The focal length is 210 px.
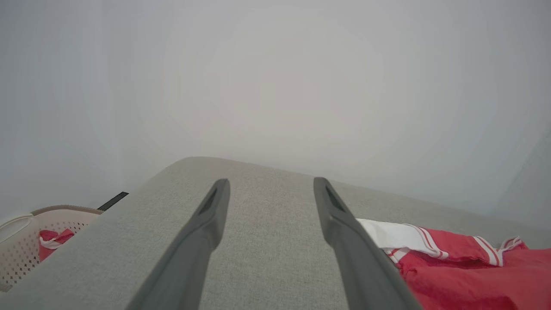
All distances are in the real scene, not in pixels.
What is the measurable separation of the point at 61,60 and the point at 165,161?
0.39 meters

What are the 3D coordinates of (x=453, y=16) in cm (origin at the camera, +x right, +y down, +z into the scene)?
(43.8, -32.6, 49.1)

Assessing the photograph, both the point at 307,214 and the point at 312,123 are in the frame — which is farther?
the point at 312,123

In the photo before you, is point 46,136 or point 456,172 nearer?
point 46,136

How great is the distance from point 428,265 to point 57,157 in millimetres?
865

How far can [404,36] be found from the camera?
520 millimetres

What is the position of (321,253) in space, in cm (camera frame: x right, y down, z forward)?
(6.5, 14.4, 29.2)

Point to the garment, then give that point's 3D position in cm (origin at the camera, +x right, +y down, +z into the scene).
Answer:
[473, 276], at (22.6, 14.4, 22.6)

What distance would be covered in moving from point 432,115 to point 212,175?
623 mm

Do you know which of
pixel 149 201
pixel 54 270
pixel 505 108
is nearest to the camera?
pixel 54 270

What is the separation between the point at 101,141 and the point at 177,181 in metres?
0.49

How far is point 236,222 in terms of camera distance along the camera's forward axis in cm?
32.6

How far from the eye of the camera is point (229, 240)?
29.5cm

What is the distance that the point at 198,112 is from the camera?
66.3cm

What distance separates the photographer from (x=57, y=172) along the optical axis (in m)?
0.57

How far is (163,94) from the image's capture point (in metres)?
0.66

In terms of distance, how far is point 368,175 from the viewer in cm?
68.3

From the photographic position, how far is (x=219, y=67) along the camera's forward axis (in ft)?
1.97
